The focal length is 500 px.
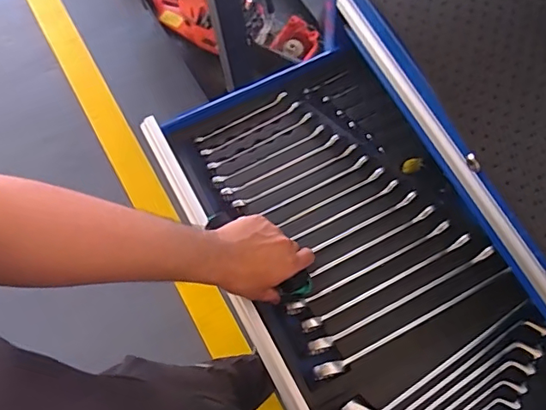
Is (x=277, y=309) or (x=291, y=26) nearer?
(x=277, y=309)

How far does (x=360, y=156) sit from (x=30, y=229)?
17.49 inches

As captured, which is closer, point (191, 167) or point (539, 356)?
point (539, 356)

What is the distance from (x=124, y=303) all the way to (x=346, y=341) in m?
0.96

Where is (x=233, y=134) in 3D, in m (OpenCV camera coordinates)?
(-0.053, -0.094, 0.743)

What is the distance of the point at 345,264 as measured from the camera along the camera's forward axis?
645 mm

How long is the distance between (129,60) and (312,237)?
150.7 cm

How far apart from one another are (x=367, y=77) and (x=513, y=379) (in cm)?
47.4

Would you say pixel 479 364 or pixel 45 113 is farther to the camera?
pixel 45 113

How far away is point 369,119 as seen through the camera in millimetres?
748

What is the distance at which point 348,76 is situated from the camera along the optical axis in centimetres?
77.3

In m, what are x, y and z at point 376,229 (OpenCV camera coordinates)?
(0.140, 0.036, 0.663)

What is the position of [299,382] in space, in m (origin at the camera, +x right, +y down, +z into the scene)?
(0.032, 0.219, 0.588)

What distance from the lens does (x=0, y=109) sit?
1.93 meters

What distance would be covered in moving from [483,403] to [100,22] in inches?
74.02

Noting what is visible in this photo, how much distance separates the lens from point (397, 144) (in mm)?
728

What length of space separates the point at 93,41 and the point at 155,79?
283 millimetres

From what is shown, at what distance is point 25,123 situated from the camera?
1.92m

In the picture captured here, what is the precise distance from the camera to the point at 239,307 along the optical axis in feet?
2.00

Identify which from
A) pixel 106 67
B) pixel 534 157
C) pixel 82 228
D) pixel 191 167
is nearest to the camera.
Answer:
pixel 82 228

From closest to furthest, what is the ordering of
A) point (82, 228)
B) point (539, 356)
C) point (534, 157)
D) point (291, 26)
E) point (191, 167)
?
point (82, 228) < point (534, 157) < point (539, 356) < point (191, 167) < point (291, 26)

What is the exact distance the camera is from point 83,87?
190.3cm

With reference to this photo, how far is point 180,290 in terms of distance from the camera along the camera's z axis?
1.44m
